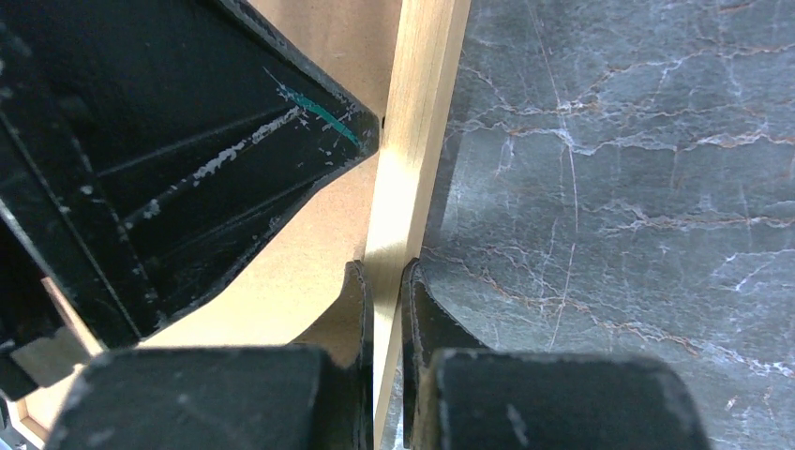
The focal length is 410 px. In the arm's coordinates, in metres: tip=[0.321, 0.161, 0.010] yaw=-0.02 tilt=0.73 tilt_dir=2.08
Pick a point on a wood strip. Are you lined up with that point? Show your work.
Wood strip: at (431, 27)
Where the gripper would land if it went straight down: (399, 265)
Gap right in the picture: about 0.015 m
Gap up in the picture: about 0.080 m
Picture right, in the arm's axes = (cos(yaw), sin(yaw)) = (cos(-0.02), sin(-0.02)) = (1.000, -0.020)
Picture up, in the arm's axes = (-sin(yaw), cos(yaw)) = (0.020, 1.000)
Move = gap right * picture right + gap up * picture up = 0.015 * (1.000, -0.020) + 0.080 * (0.020, 1.000) = (0.017, 0.080) m
New position = tip + move = (0.321, 0.161) + (0.017, 0.080) = (0.338, 0.241) m
Distance to move = sqrt(0.017^2 + 0.080^2) = 0.082 m
Lined up (within 0.02 m)? 0.082 >= 0.02, so no
